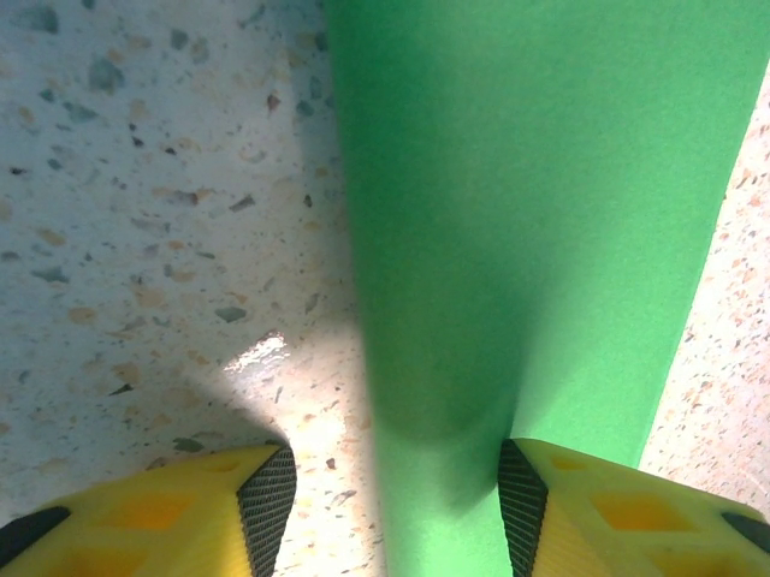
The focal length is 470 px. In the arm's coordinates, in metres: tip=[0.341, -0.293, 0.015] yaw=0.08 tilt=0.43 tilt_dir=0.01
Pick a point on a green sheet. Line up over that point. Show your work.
Green sheet: pixel (542, 149)
Where the gripper would land: (385, 450)
Error right in the picture: about 0.027 m
Error up in the picture: about 0.058 m
Picture right, in the arm's axes = (cos(yaw), sin(yaw)) = (cos(0.08), sin(0.08)) = (0.997, 0.080)
Picture up, in the arm's axes = (-sin(yaw), cos(yaw)) = (-0.080, 0.997)
Move = error right * picture right + error up * picture up = 0.027 * (0.997, 0.080) + 0.058 * (-0.080, 0.997) = (0.022, 0.060) m
Target = tip + move = (0.341, -0.293) + (0.022, 0.060) = (0.363, -0.233) m
Distance to move = sqrt(0.022^2 + 0.060^2) = 0.064 m
Lined up before moving (within 0.02 m)? 0.064 >= 0.02, so no
